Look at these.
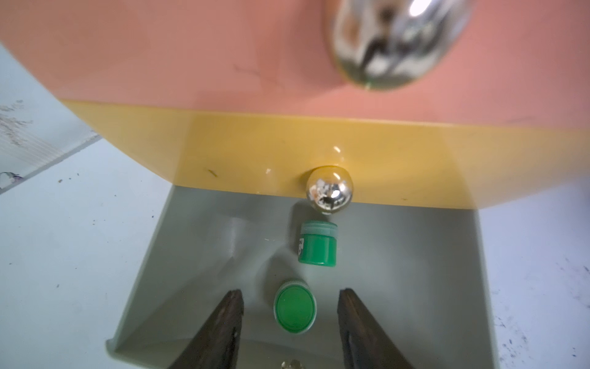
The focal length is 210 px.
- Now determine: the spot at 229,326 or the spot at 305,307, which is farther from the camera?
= spot at 305,307
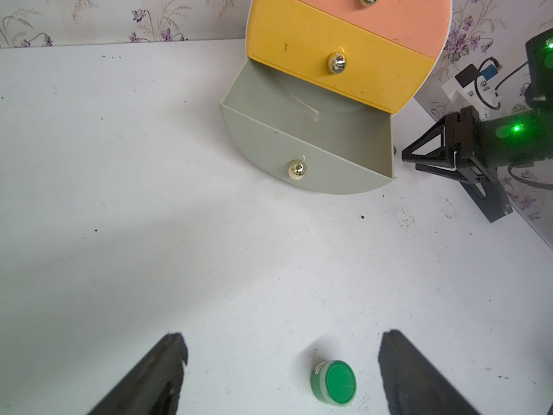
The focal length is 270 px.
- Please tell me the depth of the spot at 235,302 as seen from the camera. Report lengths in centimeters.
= 29.5
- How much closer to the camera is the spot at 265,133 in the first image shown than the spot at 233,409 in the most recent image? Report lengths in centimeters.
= 17.9
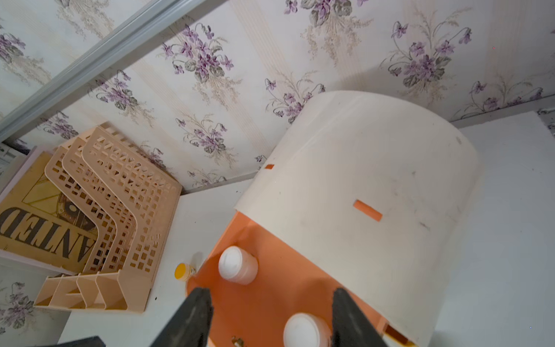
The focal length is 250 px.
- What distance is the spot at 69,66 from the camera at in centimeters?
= 40.4
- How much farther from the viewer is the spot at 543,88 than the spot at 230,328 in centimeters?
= 18.8
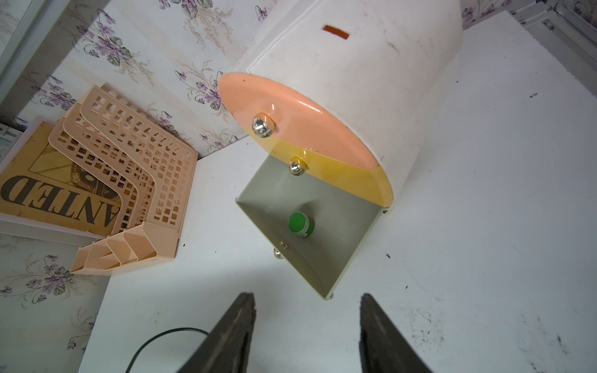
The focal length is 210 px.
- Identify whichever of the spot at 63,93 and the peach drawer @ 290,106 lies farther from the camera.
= spot at 63,93
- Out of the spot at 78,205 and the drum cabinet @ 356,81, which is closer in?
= drum cabinet @ 356,81
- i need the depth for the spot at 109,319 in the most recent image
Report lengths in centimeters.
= 56.5
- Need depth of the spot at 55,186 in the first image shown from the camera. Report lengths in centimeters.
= 26.2
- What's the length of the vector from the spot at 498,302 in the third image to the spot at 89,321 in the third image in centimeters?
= 83.9
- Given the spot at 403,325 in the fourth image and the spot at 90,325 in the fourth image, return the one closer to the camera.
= spot at 403,325 in the fourth image
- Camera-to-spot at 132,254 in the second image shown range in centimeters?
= 28.9
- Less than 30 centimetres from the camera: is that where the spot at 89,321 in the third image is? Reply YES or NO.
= NO
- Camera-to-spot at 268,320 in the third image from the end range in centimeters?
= 29.5
